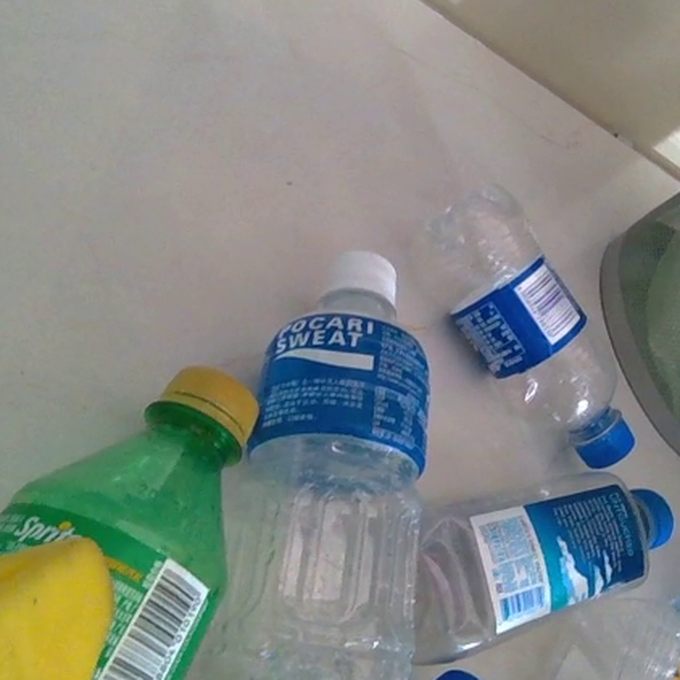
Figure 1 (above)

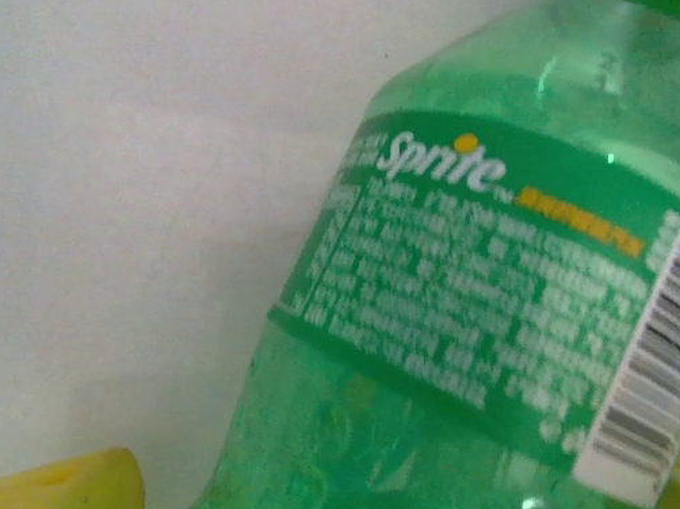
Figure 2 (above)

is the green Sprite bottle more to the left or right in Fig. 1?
left
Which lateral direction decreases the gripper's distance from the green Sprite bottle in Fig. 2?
right
